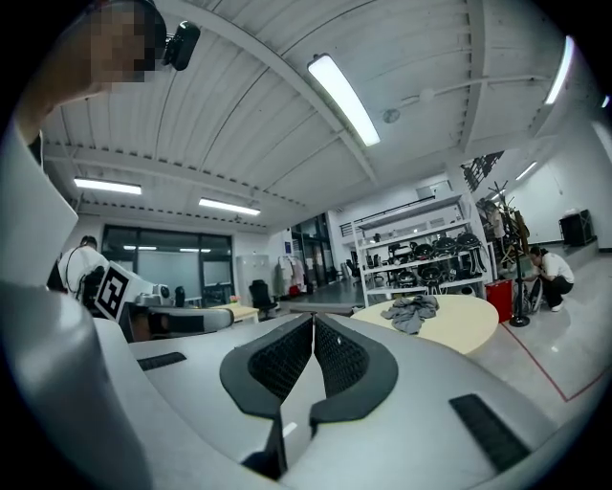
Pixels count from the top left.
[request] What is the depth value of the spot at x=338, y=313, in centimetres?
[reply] approximately 301.7 cm
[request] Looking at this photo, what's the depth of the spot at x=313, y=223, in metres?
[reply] approximately 7.173 m
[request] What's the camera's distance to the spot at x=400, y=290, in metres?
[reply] approximately 2.001 m
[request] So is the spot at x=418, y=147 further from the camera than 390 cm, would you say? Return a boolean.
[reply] false
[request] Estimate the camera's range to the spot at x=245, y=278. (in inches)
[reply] approximately 141.7 in
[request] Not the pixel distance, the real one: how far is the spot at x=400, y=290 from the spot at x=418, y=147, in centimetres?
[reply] approximately 249.8 cm
